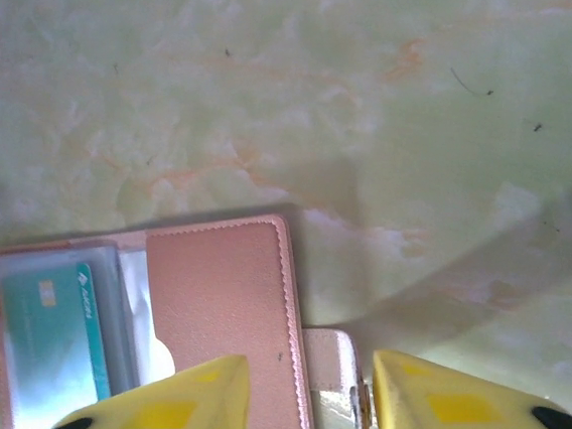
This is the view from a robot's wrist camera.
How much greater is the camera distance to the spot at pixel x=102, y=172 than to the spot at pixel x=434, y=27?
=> 0.052 meters.
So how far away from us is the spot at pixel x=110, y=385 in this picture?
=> 0.163 meters.
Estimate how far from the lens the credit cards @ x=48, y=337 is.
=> 0.171 meters.
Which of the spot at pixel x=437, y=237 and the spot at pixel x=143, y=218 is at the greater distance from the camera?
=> The spot at pixel x=143, y=218.
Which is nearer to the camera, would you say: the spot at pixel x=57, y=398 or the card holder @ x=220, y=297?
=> The card holder @ x=220, y=297.
